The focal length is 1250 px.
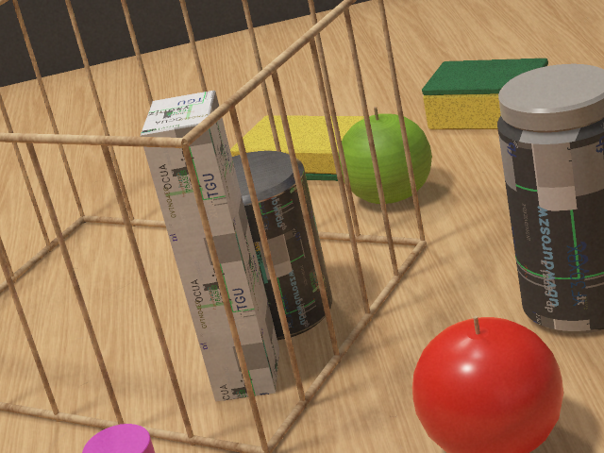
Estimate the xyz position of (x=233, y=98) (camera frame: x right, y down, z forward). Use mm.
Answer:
(-37, -69, 673)

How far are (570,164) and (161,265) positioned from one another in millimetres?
368

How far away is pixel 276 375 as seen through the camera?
0.80m

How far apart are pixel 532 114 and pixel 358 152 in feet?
0.83

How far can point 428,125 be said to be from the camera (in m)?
1.09

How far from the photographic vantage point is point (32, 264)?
1006mm

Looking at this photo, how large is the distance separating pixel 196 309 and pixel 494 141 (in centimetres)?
38.3

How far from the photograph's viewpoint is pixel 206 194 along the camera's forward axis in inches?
28.38

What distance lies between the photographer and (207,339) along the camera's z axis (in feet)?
2.52

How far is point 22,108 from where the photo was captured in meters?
1.35

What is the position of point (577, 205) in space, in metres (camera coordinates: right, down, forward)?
(0.160, -0.012, 0.729)

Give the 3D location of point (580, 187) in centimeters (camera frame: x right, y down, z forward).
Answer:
(16.1, -2.3, 72.4)

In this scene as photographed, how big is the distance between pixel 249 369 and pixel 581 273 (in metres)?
0.21

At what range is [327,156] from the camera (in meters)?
1.03

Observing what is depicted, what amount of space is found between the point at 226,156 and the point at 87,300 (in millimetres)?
248

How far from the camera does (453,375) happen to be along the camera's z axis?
0.65 m

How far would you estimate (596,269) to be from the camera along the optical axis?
75.0 cm
